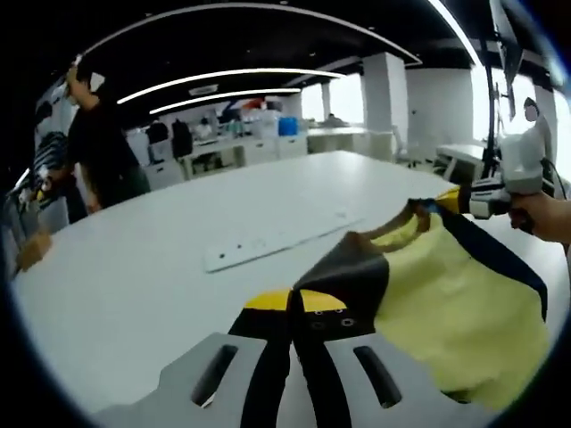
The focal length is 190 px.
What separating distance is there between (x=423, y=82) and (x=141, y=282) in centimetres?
542.5

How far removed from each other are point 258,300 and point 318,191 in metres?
0.410

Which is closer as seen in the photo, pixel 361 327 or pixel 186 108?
pixel 361 327

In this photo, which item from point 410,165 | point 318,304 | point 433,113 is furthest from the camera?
point 433,113

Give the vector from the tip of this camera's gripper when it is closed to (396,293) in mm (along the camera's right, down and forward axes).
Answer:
(90, 21, 7)

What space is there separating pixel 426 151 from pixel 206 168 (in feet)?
15.863

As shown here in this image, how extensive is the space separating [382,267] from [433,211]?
145 mm

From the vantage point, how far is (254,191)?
20.63 inches

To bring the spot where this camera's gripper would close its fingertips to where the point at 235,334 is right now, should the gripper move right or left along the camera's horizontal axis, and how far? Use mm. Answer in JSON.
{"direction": "left", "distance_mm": 22}

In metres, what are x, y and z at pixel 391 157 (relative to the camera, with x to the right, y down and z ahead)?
(1.784, -0.954, 3.038)

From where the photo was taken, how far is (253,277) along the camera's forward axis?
233mm

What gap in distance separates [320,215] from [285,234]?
9.0 cm

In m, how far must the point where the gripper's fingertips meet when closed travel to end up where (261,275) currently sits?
0.124

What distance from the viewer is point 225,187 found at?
0.580 m

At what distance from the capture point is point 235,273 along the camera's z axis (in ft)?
0.793

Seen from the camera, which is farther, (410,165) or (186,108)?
(186,108)

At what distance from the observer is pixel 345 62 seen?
3.932 meters

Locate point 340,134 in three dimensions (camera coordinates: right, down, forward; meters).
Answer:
(0.698, -1.120, 2.599)

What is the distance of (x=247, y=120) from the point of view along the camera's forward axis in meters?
5.140

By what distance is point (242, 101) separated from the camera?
530.7 cm

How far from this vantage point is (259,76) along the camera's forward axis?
4714mm

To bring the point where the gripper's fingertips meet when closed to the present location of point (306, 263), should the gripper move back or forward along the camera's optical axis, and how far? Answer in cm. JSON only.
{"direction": "forward", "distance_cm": 12.7}

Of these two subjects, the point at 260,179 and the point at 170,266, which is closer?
the point at 170,266

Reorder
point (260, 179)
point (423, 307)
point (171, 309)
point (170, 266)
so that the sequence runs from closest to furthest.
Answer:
point (423, 307), point (171, 309), point (170, 266), point (260, 179)

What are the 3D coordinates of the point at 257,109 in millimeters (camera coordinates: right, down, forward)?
(-1135, -3180, 5333)

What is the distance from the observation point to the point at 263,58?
340.1cm

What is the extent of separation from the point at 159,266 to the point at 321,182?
460mm
